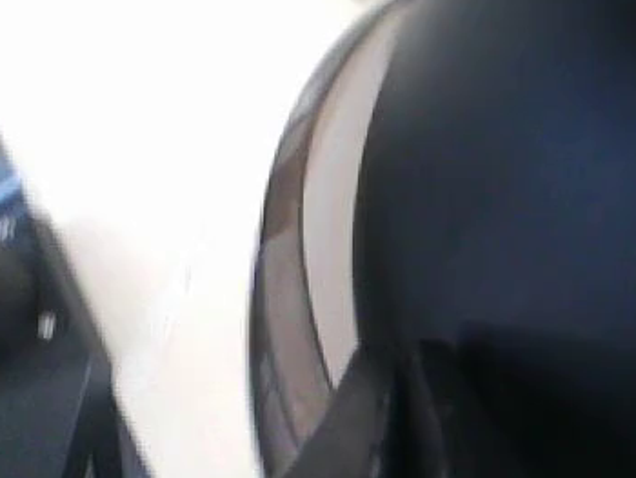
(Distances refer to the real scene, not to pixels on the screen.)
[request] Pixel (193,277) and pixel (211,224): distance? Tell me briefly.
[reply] Close to 1.3 inches.
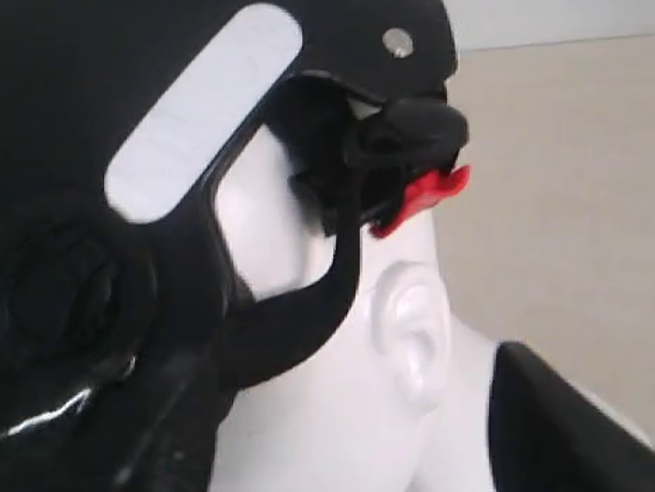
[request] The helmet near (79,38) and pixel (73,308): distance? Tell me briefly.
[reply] Close to 2.8 inches.
